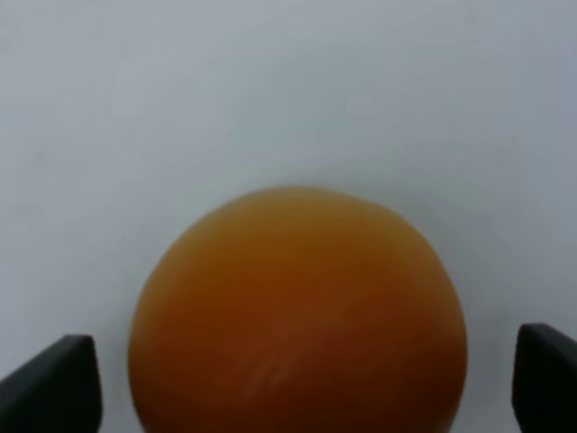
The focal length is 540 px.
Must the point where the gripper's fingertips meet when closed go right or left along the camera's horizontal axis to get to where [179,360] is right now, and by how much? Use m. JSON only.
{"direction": "left", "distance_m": 0.023}

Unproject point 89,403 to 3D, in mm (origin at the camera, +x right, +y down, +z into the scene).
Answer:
(-41, 38, 115)

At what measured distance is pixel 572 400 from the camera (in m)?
0.097

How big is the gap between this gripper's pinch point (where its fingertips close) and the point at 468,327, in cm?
4.7

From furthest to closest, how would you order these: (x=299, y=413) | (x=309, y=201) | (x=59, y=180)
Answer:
(x=59, y=180), (x=309, y=201), (x=299, y=413)

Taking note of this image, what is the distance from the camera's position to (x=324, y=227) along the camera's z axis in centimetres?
10.2

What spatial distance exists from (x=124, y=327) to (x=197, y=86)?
6.5cm

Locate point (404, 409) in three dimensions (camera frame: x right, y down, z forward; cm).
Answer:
(2.0, 3.3, 9.5)

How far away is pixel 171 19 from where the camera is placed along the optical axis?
0.393 ft

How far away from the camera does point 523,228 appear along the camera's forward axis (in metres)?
0.133

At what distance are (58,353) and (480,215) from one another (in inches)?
3.88

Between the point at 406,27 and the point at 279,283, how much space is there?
6.5 cm

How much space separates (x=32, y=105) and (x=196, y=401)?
79 millimetres

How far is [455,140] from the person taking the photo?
0.416 feet

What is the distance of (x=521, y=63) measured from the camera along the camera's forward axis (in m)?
0.121

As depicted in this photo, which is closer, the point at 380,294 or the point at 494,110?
the point at 380,294

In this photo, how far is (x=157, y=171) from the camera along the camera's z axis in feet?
0.429

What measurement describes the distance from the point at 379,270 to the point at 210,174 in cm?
5.2

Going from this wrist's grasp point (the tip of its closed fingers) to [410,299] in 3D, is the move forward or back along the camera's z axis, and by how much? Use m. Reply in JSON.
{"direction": "back", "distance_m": 0.021}

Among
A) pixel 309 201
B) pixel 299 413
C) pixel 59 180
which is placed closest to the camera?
pixel 299 413

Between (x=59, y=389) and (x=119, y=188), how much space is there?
4.9 cm

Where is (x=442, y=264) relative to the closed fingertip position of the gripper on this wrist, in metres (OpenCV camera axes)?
(0.033, -0.020, 0.011)

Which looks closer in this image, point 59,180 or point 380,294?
point 380,294

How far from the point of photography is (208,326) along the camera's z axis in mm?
93

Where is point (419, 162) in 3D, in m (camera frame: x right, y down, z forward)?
(0.031, -0.014, 0.129)

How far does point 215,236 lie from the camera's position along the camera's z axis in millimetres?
104
